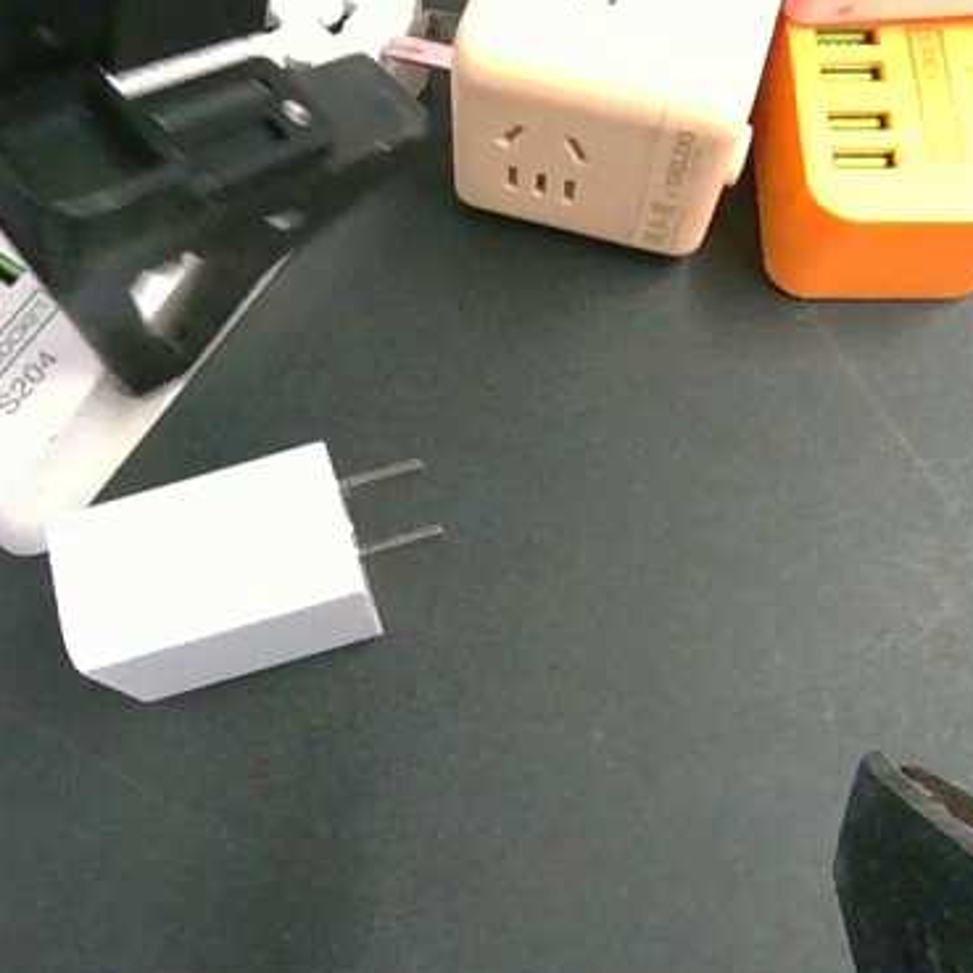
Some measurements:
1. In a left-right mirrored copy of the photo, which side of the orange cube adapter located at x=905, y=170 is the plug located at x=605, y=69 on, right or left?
right
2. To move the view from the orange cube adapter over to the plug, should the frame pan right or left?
left
